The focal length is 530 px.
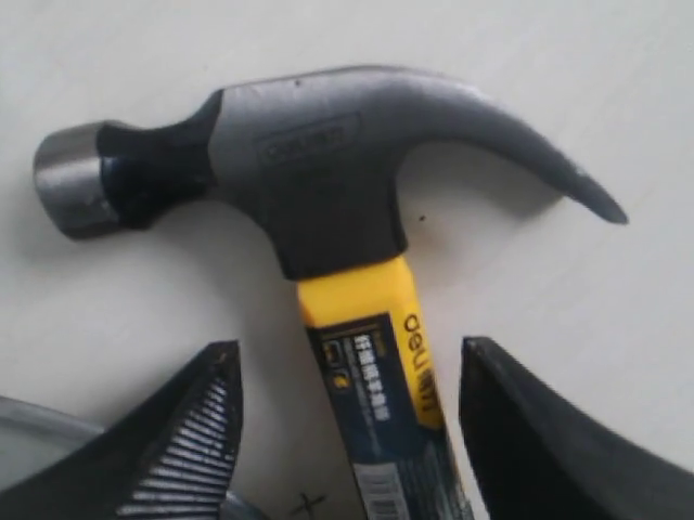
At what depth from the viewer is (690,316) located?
0.414 feet

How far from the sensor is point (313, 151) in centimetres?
9.3

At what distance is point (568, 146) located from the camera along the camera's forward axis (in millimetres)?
115

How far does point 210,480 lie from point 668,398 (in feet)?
0.36

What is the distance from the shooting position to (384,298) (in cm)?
10.3

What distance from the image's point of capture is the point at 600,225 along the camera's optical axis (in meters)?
0.12

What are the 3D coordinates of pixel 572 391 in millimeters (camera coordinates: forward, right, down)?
(131, 55, 38)

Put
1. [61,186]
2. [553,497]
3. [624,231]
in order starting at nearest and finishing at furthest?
[553,497], [61,186], [624,231]

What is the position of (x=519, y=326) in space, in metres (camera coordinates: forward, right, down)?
(0.126, 0.041, 0.021)

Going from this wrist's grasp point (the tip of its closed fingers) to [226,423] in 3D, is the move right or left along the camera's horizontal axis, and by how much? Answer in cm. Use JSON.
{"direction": "left", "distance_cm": 2.5}

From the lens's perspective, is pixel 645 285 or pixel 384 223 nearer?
pixel 384 223

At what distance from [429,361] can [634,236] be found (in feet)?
0.18

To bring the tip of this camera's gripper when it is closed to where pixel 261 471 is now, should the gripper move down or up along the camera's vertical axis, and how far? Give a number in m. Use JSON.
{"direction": "down", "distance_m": 0.027}

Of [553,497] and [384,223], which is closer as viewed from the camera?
[553,497]

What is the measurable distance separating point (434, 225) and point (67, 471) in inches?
3.22

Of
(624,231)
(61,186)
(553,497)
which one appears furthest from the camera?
(624,231)

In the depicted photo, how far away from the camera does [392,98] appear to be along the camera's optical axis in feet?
0.30

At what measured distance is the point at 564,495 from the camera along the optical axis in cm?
6.8

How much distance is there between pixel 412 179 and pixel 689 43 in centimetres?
6.2

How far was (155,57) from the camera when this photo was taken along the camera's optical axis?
10.9 cm

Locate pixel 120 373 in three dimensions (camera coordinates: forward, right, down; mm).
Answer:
(127, -53, 32)

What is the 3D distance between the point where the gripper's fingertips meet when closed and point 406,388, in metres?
0.01

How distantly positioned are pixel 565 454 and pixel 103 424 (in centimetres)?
10.5

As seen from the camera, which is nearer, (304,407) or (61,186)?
(61,186)

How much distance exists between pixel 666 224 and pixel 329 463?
9.7cm

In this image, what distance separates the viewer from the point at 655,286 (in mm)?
124

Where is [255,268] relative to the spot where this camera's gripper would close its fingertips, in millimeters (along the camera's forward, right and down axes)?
(1, -22, -25)
